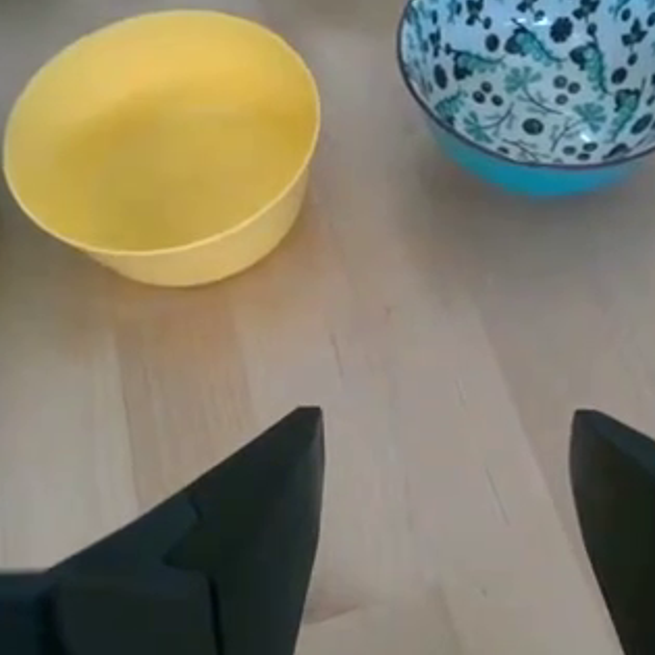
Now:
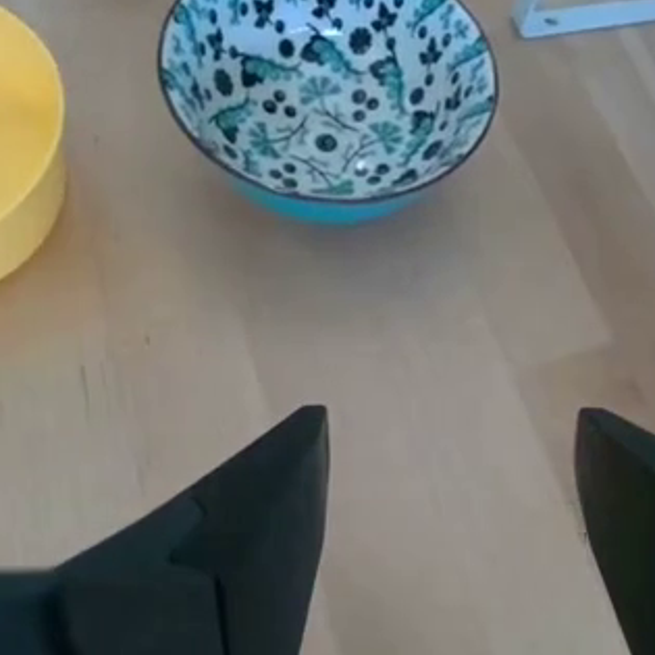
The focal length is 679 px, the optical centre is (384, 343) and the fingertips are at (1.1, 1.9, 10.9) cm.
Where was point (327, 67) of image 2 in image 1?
[529, 57]
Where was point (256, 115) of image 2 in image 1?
[468, 105]
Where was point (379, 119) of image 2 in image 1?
[581, 101]
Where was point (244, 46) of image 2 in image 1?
[456, 43]
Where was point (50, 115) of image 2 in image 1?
[306, 115]
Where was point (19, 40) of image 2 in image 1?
[276, 53]
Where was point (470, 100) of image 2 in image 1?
out of view
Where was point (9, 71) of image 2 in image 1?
[267, 80]
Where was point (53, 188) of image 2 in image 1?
[304, 180]
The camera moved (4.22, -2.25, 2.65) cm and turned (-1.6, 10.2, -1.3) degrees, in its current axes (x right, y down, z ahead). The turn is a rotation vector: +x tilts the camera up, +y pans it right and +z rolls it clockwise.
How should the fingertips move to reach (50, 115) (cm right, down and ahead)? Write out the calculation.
Same point in image 1: (306, 115)
Lens distortion: small
Without the rotation = (306, 115) rotated by (1.6, -10.2, 1.3) degrees = (184, 82)
Disparity in x = 184 - 50 = 134 px
Pixels from centre = 184 - 384 = -200 px
Depth = (focal length * move right - pixels from centre * move ahead) / disparity = (679 * 4.22 - (-200) * 2.65) / 134 = (2865.38 - (-530)) / 134 = 3395.38 / 134 = 25.3 cm
Right of the camera = (x - centre x) * depth / focal length = (50 - 384) * 25.3 / 679 = -12.4 cm
Down from the camera = (y - centre y) * depth / focal length = (115 - 343) * 25.3 / 679 = -8.5 cm
From the fingertips = (right, down, depth) - fingertips = (-12.4, -8.5, 25.3) - (1.1, 1.9, 10.9) = (-13.5, -10.4, 14.4) cm
Between the fingers? no
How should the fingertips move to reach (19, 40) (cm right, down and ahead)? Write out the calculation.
Same point in image 1: (276, 53)
Lens distortion: small
Without the rotation = (276, 53) rotated by (1.6, -10.2, 1.3) degrees = (152, 12)
Disparity in x = 152 - 19 = 133 px
Pixels from centre = 152 - 384 = -232 px
Depth = (focal length * move right - pixels from centre * move ahead) / disparity = (679 * 4.22 - (-232) * 2.65) / 133 = (2865.38 - (-614.8)) / 133 = 3480.18 / 133 = 26.2 cm
Right of the camera ≈ -14.3 cm
Down from the camera ≈ -11.8 cm
From the fingertips = (right, down, depth) - fingertips = (-14.3, -11.8, 26.2) - (1.1, 1.9, 10.9) = (-15.4, -13.7, 15.3) cm
Between the fingers? no
